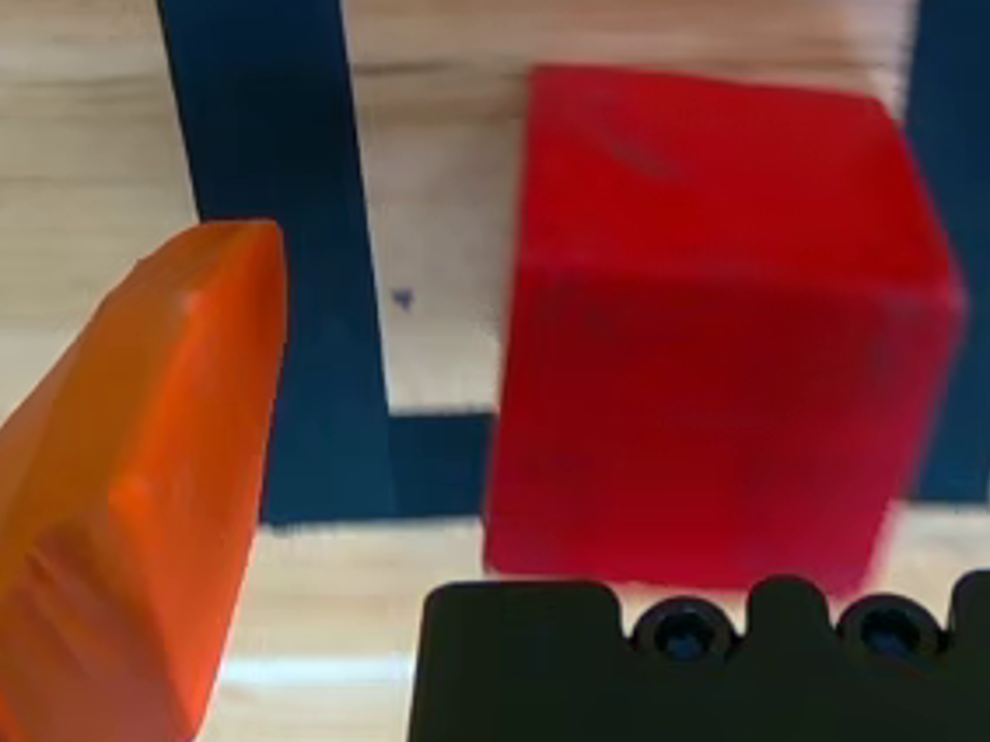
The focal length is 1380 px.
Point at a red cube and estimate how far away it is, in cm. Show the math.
Pixel: (732, 281)
Edge pixels: (513, 315), (948, 360)
Size in pixels = √((948 - 513)² + (360 - 315)²) = 437 px
True size ≈ 3.6 cm
Distance from the camera = focal length · true size / size in pixels = 1380 · 3.6 / 437 = 11.4 cm
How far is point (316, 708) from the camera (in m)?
0.207
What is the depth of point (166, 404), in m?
0.103
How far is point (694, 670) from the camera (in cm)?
6.3
